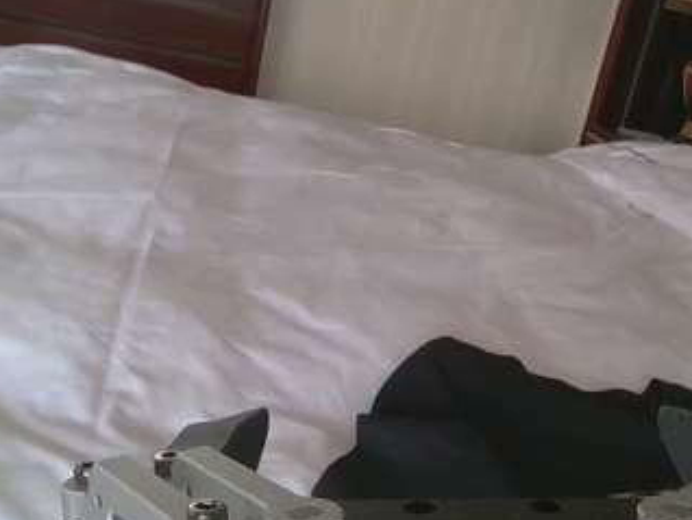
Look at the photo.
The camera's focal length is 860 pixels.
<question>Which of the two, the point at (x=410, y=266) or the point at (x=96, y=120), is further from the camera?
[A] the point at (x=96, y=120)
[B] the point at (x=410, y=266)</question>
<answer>A</answer>
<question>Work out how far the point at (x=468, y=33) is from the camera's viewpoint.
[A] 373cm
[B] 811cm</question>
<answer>A</answer>
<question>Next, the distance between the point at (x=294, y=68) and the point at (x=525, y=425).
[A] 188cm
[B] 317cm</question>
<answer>B</answer>
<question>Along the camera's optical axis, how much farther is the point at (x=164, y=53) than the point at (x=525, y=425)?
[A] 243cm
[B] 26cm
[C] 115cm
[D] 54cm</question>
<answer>A</answer>
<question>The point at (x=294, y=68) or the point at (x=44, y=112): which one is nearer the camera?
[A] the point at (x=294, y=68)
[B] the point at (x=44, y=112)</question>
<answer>B</answer>
